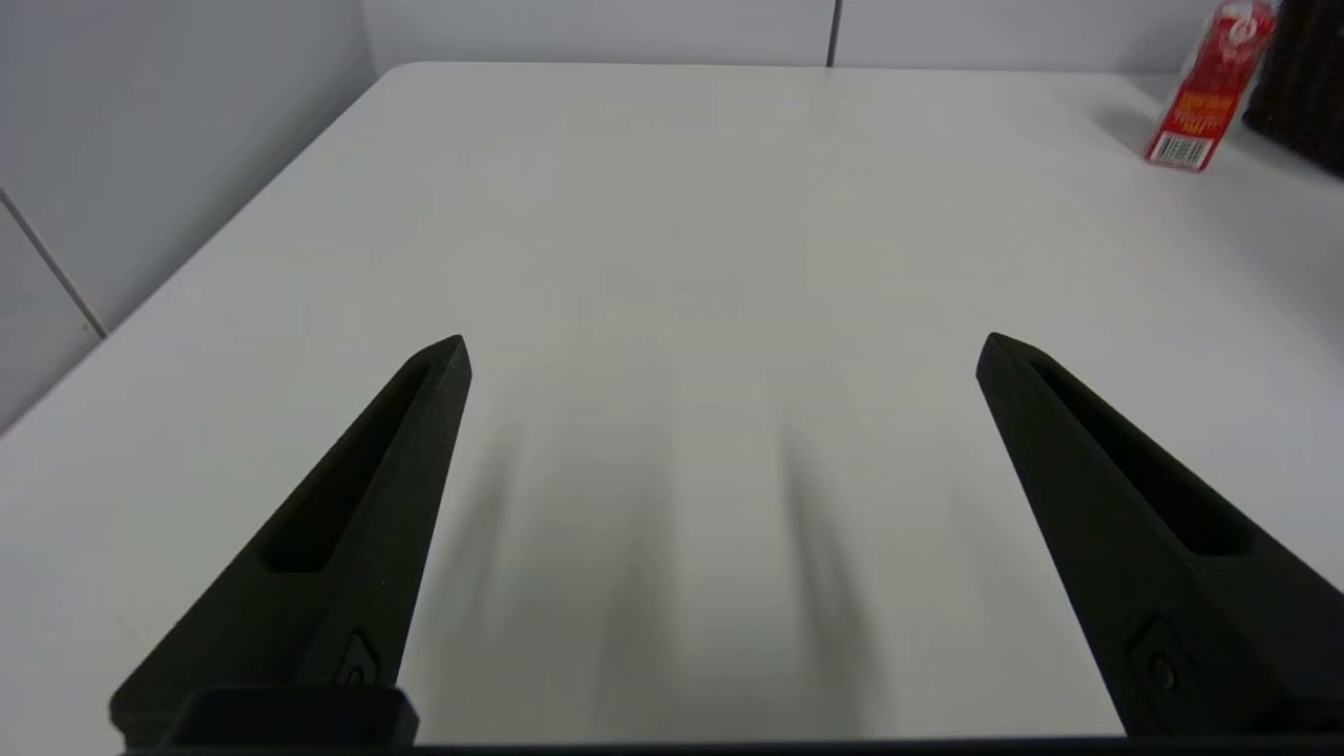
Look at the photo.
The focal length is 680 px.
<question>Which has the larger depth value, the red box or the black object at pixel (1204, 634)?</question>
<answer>The red box.</answer>
